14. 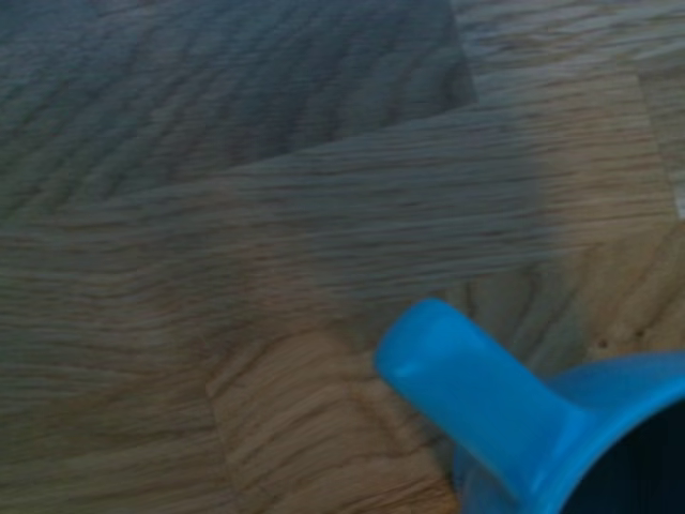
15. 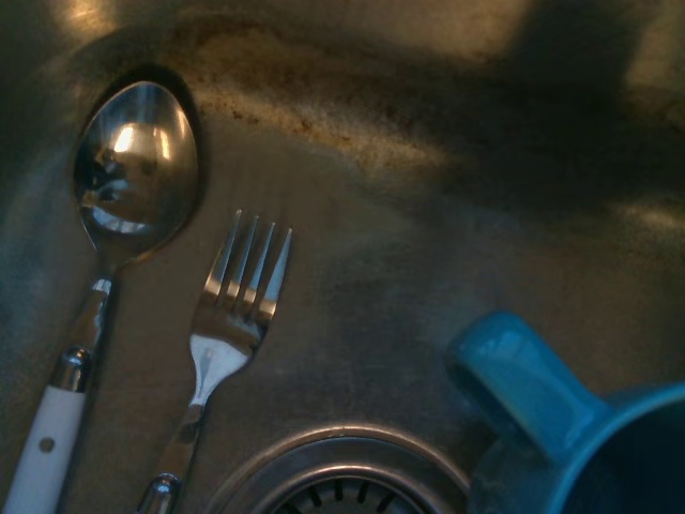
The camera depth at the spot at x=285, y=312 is 208 millimetres.
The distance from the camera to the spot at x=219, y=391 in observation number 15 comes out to 205 millimetres.
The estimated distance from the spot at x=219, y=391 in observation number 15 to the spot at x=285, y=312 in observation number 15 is 32 millimetres.
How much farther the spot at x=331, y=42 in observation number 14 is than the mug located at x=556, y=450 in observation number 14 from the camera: 100 millimetres.
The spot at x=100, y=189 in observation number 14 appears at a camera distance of 185 millimetres.
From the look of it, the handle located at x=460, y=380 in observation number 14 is 97 millimetres from the camera.
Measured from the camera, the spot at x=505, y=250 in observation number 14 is 195 millimetres away.
